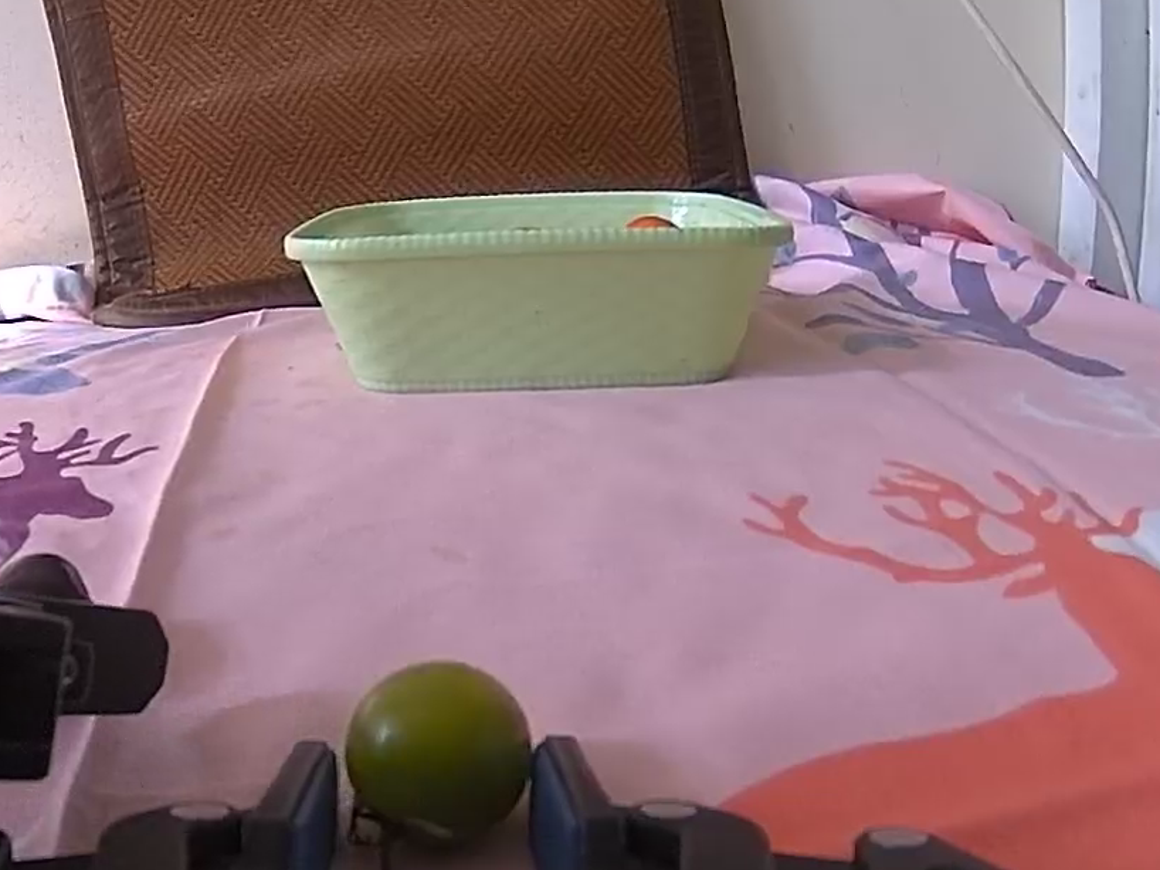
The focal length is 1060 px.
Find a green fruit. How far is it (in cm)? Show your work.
Position in the image: (440, 737)
Endpoints: (413, 829), (467, 666)
Size in pixels = √((467 − 413)² + (829 − 666)²) = 172 px
Real size ≈ 2.6 cm
Distance = focal length × real size / size in pixels = 1060 × 2.6 / 172 = 16.0 cm
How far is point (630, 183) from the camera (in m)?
0.592
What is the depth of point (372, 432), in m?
0.319
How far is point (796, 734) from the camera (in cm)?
17.6
